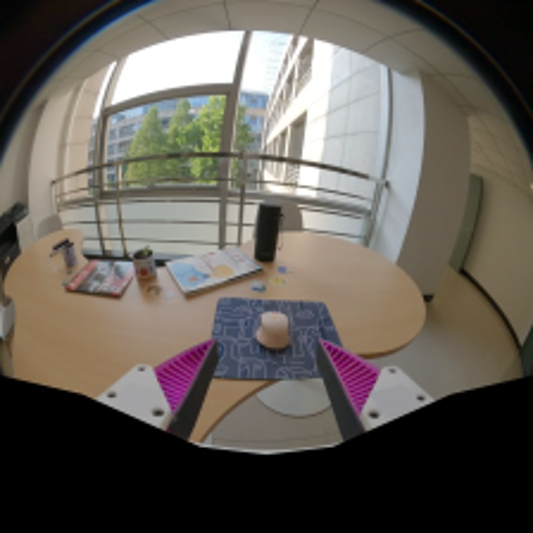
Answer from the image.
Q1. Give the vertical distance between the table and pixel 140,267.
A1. Its height is 0.057 meters.

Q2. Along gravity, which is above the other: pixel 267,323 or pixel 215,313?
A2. It's pixel 267,323.

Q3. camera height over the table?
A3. The camera is at 0.368 meters.

